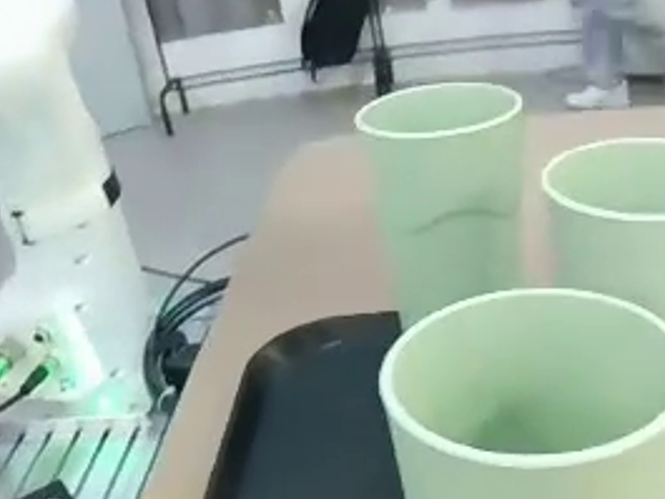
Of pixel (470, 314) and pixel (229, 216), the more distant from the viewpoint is pixel (229, 216).
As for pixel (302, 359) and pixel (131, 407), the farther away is pixel (131, 407).
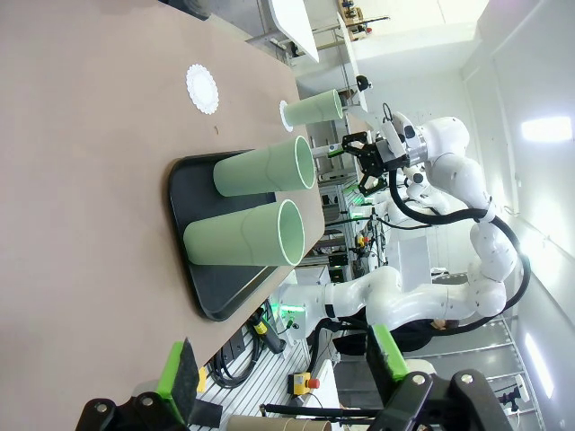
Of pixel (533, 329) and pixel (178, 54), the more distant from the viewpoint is pixel (533, 329).
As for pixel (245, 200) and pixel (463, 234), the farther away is pixel (463, 234).
